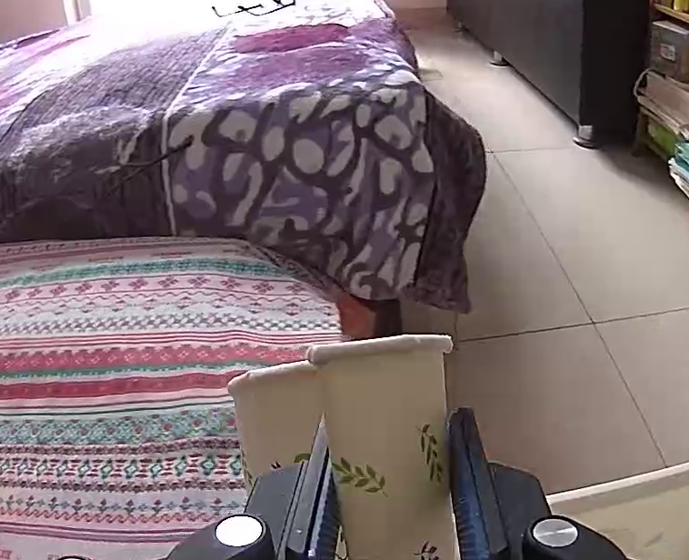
(1) Given the point at (681, 508) and the point at (66, 215), return the one farther from the camera.
Solution: point at (66, 215)
(2) What's the camera depth reading for the point at (481, 336)? In centimeters, please. Round it. Digits only.
Solution: 75
(3) How far does the camera sit from the point at (249, 364)? In centimeters, please. Round it. Digits only.
Solution: 38
(4) How far into the scene is the point at (666, 47), counting from the camera? In centimeters, please. Round it. Digits only.
Solution: 92
(5) By what amount is the point at (204, 220) deeper than the point at (85, 445)? In centimeters, please. Round it. Digits only.
Solution: 24
(6) I want to know how far the point at (249, 364) is from the point at (481, 336). In centimeters, please. Round it. Digits only.
Solution: 45
